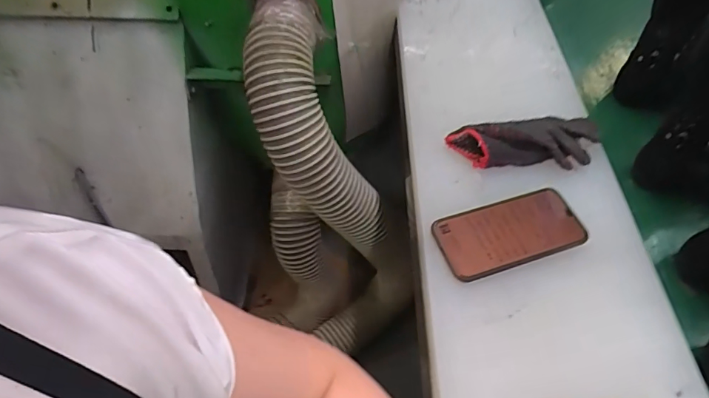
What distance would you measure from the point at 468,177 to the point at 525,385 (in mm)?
238

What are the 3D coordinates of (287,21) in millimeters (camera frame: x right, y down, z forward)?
(-105, -277, 734)

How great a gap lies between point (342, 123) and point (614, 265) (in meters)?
0.62

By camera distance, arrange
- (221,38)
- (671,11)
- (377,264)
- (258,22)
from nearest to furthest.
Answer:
(671,11), (258,22), (221,38), (377,264)

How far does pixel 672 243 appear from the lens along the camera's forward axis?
588 millimetres

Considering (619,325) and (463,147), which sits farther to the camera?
(463,147)

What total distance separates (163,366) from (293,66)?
22.16 inches

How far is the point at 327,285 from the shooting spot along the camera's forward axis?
45.60 inches

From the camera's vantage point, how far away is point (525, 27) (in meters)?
0.72

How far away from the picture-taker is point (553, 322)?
451 mm

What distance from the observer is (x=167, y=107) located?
0.87m

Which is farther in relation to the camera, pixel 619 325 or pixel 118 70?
pixel 118 70

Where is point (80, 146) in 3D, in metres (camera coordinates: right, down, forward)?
(-0.531, -0.101, 0.905)

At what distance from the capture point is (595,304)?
0.47m

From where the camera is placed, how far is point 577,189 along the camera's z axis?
0.57 meters

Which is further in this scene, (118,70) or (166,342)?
(118,70)

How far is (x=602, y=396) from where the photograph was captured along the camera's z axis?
1.356ft

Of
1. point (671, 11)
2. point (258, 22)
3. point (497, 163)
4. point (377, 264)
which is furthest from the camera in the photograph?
point (377, 264)

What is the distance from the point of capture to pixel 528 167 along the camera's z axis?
22.59 inches

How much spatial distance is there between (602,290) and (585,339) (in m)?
0.07

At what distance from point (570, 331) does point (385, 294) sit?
801mm

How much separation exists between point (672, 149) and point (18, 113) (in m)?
1.07

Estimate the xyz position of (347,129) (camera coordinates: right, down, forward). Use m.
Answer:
(-0.015, -0.151, 1.011)
